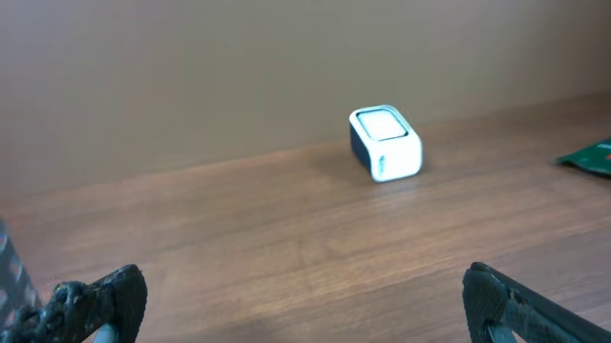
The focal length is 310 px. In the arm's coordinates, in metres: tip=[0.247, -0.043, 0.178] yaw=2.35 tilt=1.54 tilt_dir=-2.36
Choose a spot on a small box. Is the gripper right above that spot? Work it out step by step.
Small box: at (385, 139)
Going straight down, the gripper lands: below the image
Error right in the image ~ 0.114 m
Error up in the image ~ 0.390 m
Image right, in the arm's axes = (cos(yaw), sin(yaw)) = (cos(2.35), sin(2.35)) = (-0.703, 0.711)
Image up, in the arm's axes = (-sin(yaw), cos(yaw)) = (-0.711, -0.703)
Move = error right * image right + error up * image up = 0.114 * (-0.703, 0.711) + 0.390 * (-0.711, -0.703) = (-0.357, -0.193) m
Goal = tip + move = (0.247, -0.043) + (-0.357, -0.193) = (-0.110, -0.236) m
Distance to move = sqrt((-0.357)**2 + (-0.193)**2) = 0.406 m
Lined up (within 0.02 m)? 0.406 >= 0.02, so no
